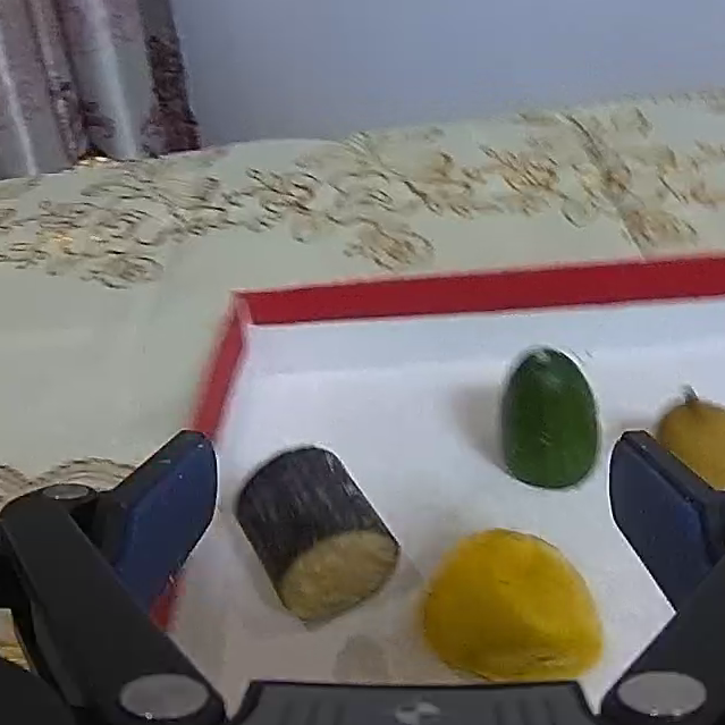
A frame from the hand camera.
If a card slides sideways across the lens and the yellow fruit at (511,604) is still visible after the small brown fruit at (704,439) is hidden, which side did the card come from, left or right? Format: JSON
=> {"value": "right"}
If the yellow fruit at (511,604) is pushed straight away from the small brown fruit at (704,439), which way does the yellow fruit at (511,604) slide in the image, left or right? Format: JSON
=> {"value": "left"}
